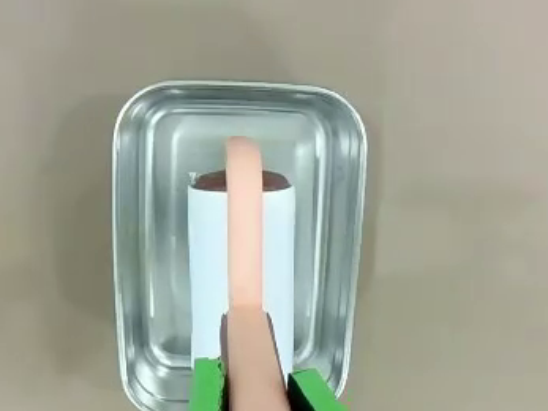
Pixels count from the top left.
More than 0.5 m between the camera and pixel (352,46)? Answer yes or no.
No.

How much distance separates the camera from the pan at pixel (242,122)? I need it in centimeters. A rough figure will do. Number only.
29

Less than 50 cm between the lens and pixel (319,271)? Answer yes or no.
Yes.

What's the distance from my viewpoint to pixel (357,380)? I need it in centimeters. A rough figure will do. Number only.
37

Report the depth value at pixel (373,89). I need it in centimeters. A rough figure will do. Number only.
34

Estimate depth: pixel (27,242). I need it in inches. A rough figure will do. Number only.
13

